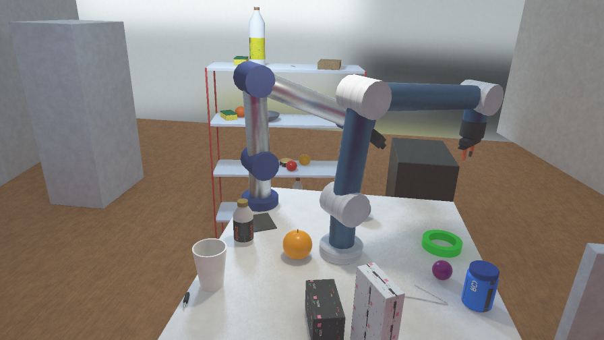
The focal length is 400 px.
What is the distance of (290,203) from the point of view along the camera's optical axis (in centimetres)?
138.1

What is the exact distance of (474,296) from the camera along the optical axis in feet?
2.916

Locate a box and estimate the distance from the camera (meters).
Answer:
(324, 310), 0.789 meters

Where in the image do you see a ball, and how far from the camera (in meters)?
(442, 270), 0.982 meters

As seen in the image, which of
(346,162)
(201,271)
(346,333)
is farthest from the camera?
(346,162)

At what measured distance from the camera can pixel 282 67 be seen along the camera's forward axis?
7.320 ft

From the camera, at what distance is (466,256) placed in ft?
3.644

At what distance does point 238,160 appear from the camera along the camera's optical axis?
260.4 cm

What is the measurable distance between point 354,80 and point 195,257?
21.71 inches

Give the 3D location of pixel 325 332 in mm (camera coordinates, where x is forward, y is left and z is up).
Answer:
(782, -46, -318)

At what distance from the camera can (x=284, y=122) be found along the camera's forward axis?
2338 mm

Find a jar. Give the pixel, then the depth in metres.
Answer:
[480, 286], 0.873 metres

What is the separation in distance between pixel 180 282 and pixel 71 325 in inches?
23.44

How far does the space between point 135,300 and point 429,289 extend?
1.872m

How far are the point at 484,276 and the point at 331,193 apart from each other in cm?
39.8

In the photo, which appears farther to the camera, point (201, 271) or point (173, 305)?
point (173, 305)

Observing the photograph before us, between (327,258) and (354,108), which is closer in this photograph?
(354,108)

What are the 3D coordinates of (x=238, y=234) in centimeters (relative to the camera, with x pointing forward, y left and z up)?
(110.8, 17.7, -17.9)

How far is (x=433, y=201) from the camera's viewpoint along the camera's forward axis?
56.16 inches

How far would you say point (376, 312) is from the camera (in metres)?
0.692
